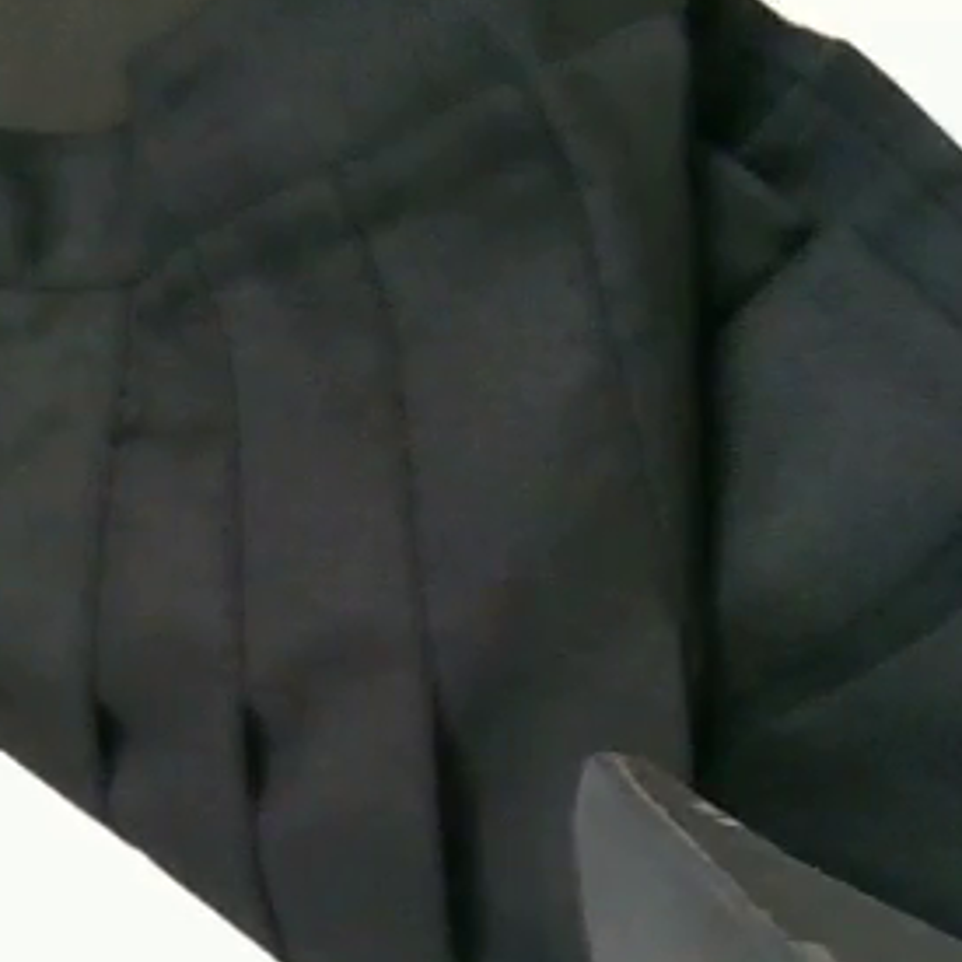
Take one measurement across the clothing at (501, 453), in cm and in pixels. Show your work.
Physical size ≈ 22.3 cm
Edges: (83, 807), (914, 105)
Size in pixels = sqrt((914 - 83)^2 + (807 - 105)^2) = 1088 px
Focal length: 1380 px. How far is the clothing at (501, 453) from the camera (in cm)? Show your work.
Depth = focal length * physical size / size in pixels = 1380 * 22.3 / 1088 = 28.3 cm
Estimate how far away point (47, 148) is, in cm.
32.4
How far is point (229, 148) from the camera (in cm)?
28.1
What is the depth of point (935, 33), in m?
0.22
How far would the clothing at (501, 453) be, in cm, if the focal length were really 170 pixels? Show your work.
Depth = focal length * physical size / size in pixels = 170 * 22.3 / 1088 = 3.5 cm
